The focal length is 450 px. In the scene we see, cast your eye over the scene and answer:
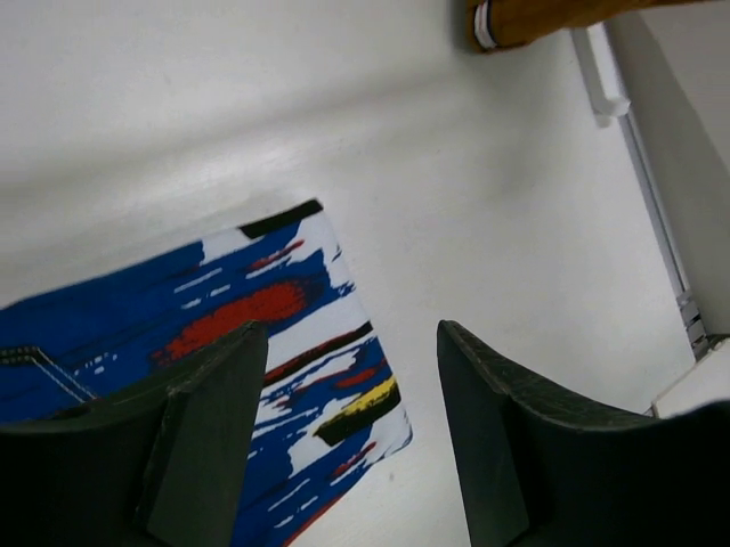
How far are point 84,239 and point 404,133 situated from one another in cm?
28.0

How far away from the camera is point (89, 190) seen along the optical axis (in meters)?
0.307

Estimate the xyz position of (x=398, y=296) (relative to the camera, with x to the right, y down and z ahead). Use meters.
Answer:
(0.028, 0.015, 0.405)

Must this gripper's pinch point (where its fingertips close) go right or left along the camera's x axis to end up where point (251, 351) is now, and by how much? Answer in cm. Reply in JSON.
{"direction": "left", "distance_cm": 2.8}

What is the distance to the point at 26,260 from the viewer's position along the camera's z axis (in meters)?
0.288

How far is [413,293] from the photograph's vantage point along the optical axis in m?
0.412

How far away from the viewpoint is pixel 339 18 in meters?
0.401

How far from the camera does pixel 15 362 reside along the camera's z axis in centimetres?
25.8

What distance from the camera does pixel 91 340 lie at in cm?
28.1

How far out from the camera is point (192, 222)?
33.4cm

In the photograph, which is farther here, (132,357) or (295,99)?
(295,99)

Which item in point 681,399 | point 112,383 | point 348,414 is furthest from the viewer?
point 681,399

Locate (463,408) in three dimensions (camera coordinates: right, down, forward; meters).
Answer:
(0.023, 0.031, 0.107)

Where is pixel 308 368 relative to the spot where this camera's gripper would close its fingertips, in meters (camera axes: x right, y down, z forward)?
(-0.039, 0.051, 0.187)

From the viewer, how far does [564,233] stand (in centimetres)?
50.4

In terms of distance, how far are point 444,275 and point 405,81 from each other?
7.46 inches

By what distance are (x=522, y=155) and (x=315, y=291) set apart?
0.967ft

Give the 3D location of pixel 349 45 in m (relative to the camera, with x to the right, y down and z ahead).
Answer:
(-0.017, -0.213, 0.403)

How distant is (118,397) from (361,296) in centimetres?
30.8

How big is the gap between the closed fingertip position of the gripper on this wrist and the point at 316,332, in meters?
0.192

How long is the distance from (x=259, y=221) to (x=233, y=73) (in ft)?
0.438

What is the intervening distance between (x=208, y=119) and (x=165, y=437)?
32.2 centimetres

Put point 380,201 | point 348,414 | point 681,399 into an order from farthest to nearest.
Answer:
point 681,399, point 380,201, point 348,414

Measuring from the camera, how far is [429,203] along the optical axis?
428 millimetres

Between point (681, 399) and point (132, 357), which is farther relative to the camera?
point (681, 399)

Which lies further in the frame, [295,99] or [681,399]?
[681,399]

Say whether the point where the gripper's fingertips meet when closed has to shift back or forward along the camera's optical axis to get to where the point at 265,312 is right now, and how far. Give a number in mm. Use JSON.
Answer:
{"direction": "forward", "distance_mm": 173}
